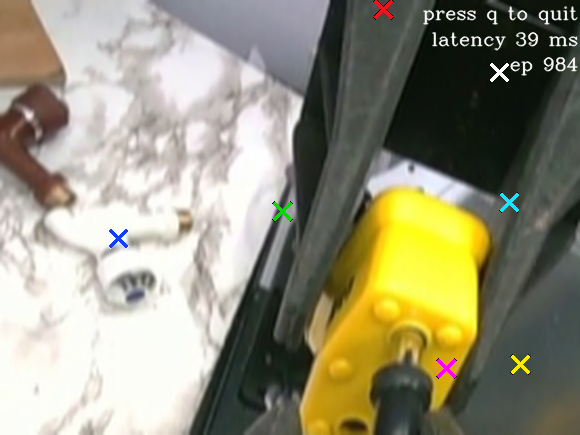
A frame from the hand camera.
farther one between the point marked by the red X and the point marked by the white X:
The point marked by the white X
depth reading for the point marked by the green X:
76.7 centimetres
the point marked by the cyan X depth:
17.1 centimetres
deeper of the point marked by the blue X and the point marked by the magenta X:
The point marked by the blue X
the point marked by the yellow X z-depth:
79.4 centimetres
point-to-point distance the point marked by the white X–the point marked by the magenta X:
8.6 centimetres
